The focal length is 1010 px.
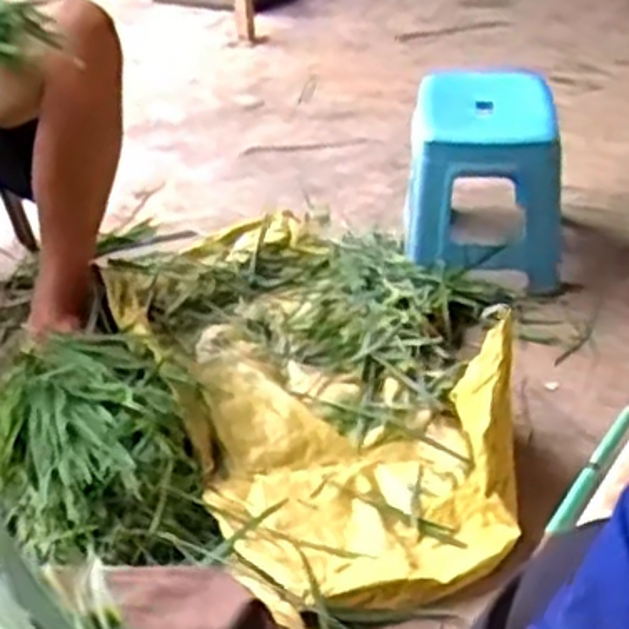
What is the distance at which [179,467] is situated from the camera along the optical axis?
126.5cm

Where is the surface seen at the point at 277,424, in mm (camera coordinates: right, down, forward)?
(-49, 148, 1355)

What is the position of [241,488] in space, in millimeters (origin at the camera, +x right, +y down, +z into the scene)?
(-94, 223, 1294)

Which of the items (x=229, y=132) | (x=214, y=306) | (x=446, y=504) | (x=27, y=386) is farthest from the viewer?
(x=229, y=132)

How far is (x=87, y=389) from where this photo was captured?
1.34 meters

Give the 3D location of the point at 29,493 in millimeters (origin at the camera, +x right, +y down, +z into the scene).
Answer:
(-333, 211, 1202)

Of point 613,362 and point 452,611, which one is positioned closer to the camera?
point 452,611

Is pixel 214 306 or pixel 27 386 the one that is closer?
pixel 27 386

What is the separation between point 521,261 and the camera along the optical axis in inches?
65.52

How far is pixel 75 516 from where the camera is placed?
117.6 cm

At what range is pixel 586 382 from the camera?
4.831 feet

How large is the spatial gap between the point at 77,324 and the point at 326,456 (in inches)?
17.32

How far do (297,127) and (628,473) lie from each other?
5.531 ft

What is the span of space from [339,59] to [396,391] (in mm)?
1454

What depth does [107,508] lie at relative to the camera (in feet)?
3.87

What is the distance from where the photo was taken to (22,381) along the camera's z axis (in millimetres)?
1407

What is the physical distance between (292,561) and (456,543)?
20.4 centimetres

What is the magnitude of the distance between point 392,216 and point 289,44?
0.96m

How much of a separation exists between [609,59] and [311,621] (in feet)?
6.62

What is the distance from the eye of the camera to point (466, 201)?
6.473 feet

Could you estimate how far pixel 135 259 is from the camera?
1824mm

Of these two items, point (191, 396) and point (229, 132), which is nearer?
point (191, 396)

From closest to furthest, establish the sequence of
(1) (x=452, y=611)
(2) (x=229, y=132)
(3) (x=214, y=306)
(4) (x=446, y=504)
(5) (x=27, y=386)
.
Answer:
(1) (x=452, y=611) < (4) (x=446, y=504) < (5) (x=27, y=386) < (3) (x=214, y=306) < (2) (x=229, y=132)
